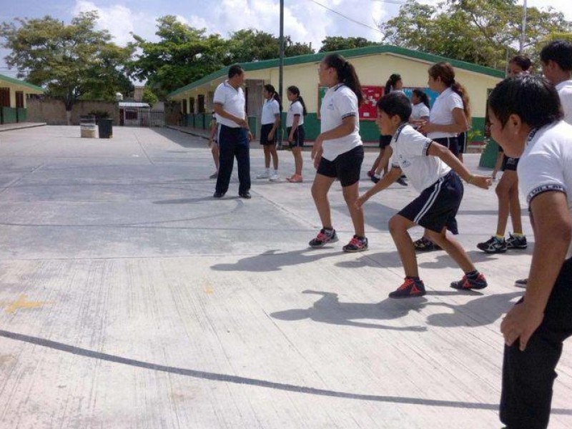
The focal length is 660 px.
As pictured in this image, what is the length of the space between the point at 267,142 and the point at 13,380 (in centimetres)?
923

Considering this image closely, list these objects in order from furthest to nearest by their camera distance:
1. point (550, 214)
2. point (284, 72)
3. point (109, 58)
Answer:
point (109, 58) > point (284, 72) > point (550, 214)

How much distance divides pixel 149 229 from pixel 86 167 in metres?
7.31

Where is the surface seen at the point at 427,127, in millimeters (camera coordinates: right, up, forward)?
(1391, 856, 6473)

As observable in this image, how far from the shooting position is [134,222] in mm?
7426

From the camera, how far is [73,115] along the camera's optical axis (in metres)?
59.2

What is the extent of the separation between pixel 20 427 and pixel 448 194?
10.2 feet

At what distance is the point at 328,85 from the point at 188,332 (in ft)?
10.1

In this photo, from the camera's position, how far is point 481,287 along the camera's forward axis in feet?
16.0

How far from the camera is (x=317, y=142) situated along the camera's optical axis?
6035 mm

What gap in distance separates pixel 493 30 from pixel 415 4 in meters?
6.92

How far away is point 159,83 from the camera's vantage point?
186ft

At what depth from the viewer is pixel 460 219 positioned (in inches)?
324

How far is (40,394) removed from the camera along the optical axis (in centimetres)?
313

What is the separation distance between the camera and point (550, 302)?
84.7 inches

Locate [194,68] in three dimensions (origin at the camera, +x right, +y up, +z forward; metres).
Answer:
(-7.63, 12.18, 55.00)

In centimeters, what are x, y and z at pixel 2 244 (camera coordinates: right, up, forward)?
(-267, -28, 619)

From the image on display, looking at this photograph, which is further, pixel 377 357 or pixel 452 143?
pixel 452 143

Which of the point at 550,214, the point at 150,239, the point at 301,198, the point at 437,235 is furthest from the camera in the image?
the point at 301,198

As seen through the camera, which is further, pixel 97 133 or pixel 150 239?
pixel 97 133

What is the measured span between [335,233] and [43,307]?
3.06 meters

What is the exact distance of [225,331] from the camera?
4.04 meters
